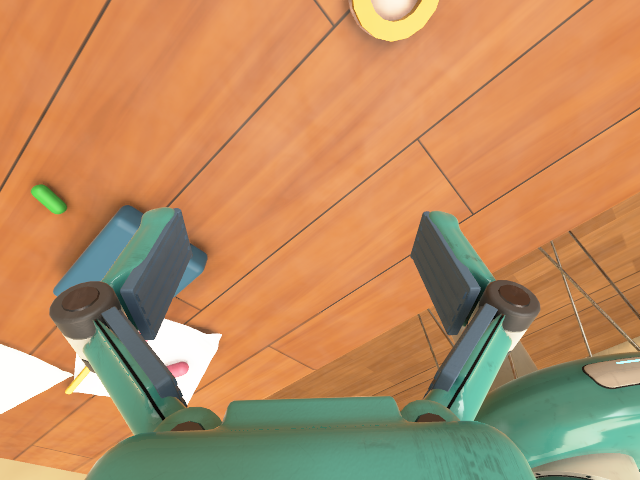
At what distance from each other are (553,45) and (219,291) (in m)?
0.453

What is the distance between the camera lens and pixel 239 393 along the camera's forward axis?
24.49 inches

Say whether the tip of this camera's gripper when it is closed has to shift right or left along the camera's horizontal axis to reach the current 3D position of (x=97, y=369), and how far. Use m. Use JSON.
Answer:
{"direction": "left", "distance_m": 0.050}

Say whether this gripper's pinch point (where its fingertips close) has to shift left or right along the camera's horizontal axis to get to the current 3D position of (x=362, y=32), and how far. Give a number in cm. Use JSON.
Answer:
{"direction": "right", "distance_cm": 4.2}

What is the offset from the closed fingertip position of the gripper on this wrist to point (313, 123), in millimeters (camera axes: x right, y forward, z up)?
(0, 175, 110)

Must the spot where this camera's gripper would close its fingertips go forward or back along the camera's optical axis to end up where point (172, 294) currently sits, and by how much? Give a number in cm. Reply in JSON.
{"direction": "back", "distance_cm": 1.9}

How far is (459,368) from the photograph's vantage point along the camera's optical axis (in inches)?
3.01

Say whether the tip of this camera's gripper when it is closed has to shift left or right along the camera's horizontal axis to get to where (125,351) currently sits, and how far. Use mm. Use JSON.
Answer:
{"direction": "left", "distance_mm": 39}

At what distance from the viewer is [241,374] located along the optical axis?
0.581 metres

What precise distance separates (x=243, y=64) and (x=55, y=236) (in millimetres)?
300

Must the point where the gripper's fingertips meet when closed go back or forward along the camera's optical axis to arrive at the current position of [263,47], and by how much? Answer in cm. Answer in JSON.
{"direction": "forward", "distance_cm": 13.3}

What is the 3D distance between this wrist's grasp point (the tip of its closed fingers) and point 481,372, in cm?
8.1

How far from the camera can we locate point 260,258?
16.26 inches

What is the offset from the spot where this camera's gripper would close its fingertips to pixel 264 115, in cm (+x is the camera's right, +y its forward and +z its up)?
(-4.6, 16.7, 11.5)

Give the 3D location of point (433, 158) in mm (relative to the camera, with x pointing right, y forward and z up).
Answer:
(121, 341, 87)

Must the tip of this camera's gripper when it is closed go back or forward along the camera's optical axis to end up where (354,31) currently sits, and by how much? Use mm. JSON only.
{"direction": "forward", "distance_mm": 130}

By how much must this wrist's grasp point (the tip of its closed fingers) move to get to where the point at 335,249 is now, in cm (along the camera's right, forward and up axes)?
(2.6, 27.5, -1.5)

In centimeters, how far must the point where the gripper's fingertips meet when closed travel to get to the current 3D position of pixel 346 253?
28.4

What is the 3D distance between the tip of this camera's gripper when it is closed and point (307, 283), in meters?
0.317

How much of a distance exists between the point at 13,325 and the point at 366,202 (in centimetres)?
53.3
